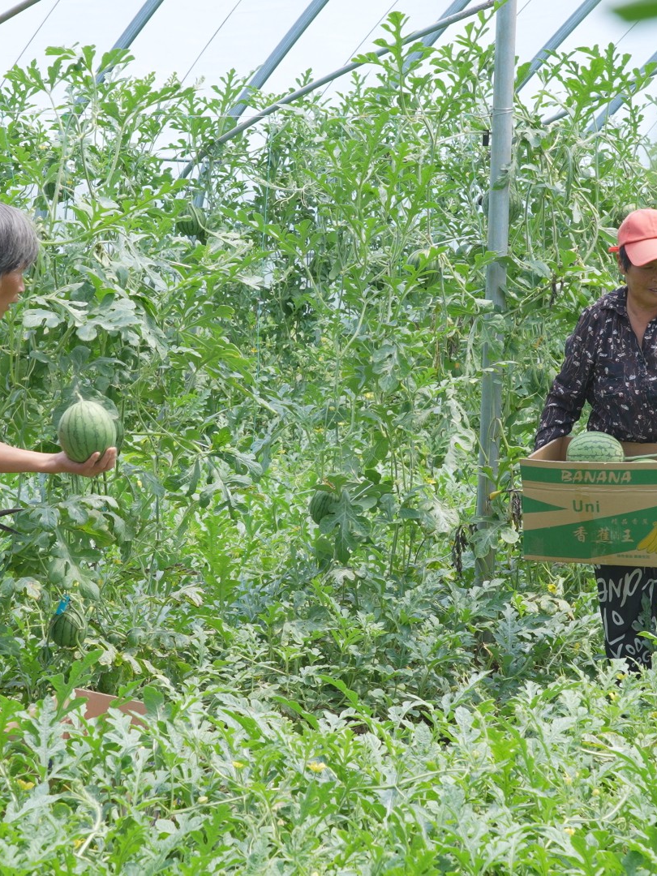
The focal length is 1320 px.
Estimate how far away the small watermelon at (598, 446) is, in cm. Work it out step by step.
Endpoints: (565, 451), (624, 453)
Real size ≈ 15.0 cm
Size in pixels = √((624 - 565)² + (453 - 451)²) = 59 px
Depth = focal length × real size / size in pixels = 1320 × 15.0 / 59 = 335.6 cm
